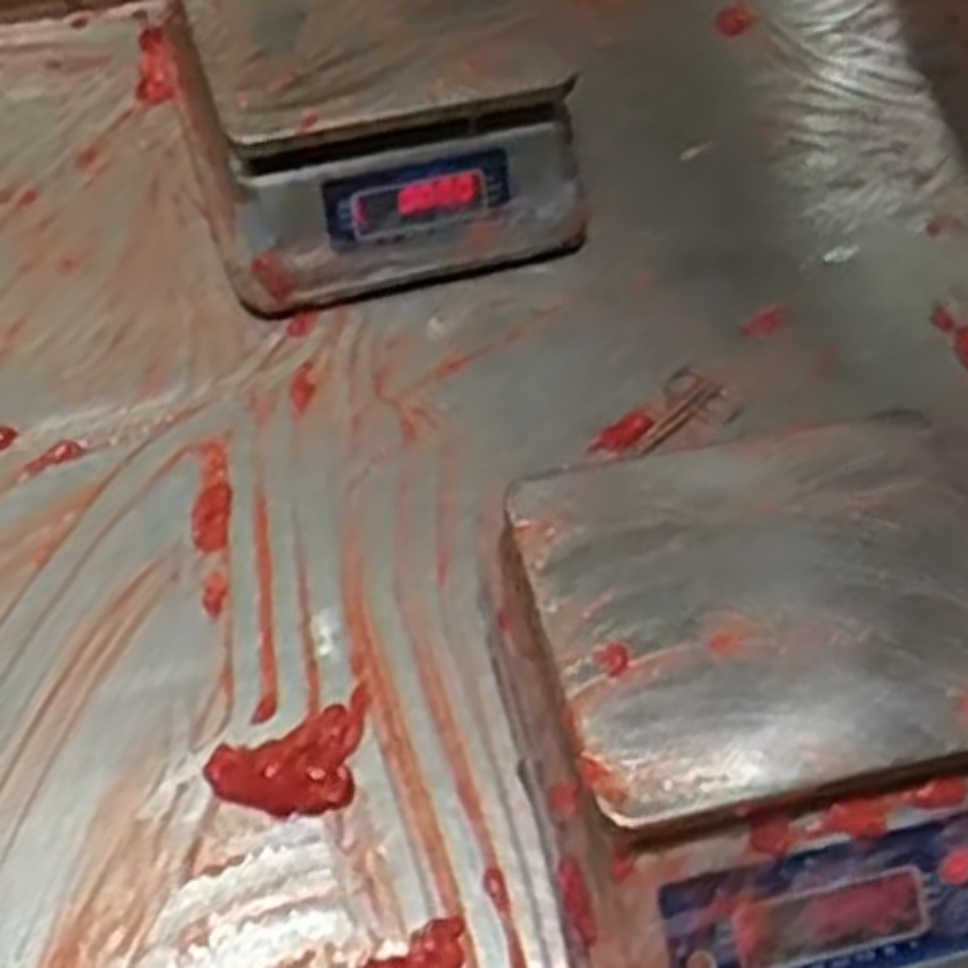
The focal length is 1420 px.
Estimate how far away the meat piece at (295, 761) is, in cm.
72.5
